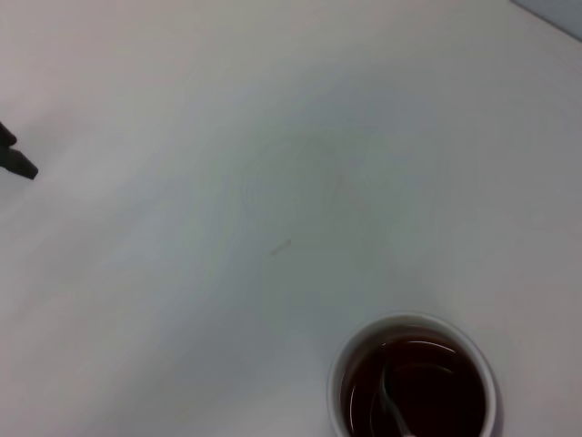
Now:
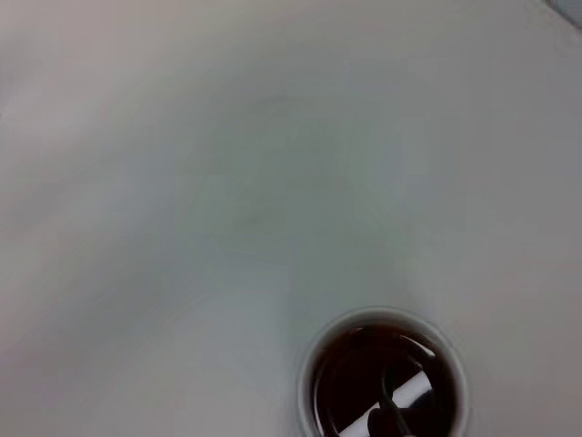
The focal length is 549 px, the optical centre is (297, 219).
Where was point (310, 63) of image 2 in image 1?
[320, 102]
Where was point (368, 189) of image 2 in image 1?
[384, 210]
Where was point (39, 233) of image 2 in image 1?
[87, 283]
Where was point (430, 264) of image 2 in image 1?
[450, 274]
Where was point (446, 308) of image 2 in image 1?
[470, 315]
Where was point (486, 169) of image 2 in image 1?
[496, 179]
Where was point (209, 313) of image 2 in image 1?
[244, 341]
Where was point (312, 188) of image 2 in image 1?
[331, 214]
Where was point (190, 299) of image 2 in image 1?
[225, 330]
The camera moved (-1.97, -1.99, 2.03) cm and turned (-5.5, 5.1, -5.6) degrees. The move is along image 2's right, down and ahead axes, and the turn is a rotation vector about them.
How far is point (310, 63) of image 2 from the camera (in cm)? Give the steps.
In image 1: (320, 102)
Lens distortion: small
Without the rotation = (320, 102) rotated by (5.5, -5.1, 5.6) degrees = (285, 46)
Parallax in x = 285 - 310 = -25 px
Pixels from centre = 285 - 297 = -12 px
Depth = (focal length * move right - pixels from centre * move ahead) / parallax = (549 * (-1.97) - (-12) * 2.03) / (-25) = (-1081.53 - (-24.36)) / (-25) = -1057.17 / (-25) = 42.3 cm
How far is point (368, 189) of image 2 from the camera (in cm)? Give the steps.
In image 1: (384, 210)
Lens distortion: small
Without the rotation = (384, 210) rotated by (5.5, -5.1, 5.6) degrees = (338, 164)
Parallax in x = 338 - 368 = -30 px
Pixels from centre = 338 - 297 = 41 px
Depth = (focal length * move right - pixels from centre * move ahead) / parallax = (549 * (-1.97) - 41 * 2.03) / (-30) = (-1081.53 - 83.23) / (-30) = -1164.76 / (-30) = 38.8 cm
